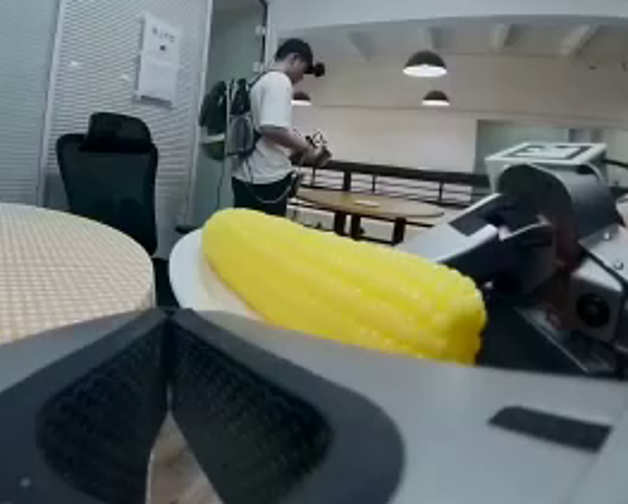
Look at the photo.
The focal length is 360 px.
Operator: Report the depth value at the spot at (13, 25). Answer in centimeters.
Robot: 82.6
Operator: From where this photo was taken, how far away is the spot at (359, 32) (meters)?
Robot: 2.752
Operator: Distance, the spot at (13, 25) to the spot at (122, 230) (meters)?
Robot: 0.985
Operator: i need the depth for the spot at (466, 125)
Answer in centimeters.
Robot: 360.9
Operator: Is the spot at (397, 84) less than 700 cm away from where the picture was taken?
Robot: yep
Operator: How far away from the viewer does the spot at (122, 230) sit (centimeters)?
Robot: 139.6
